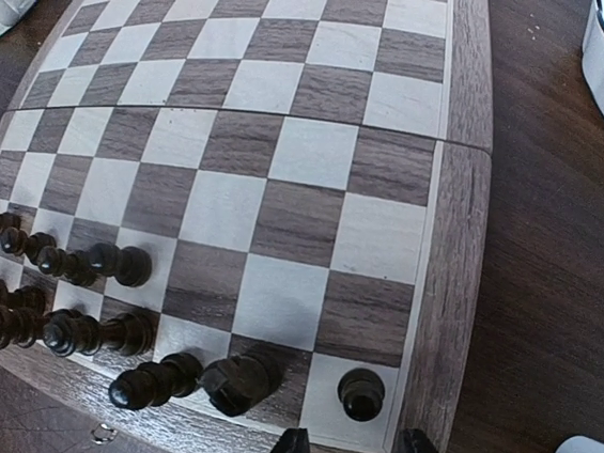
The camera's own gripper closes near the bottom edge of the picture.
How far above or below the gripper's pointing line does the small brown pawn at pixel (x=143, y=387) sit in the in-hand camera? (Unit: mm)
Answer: 17 mm up
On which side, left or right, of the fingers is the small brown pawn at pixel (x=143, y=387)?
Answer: left
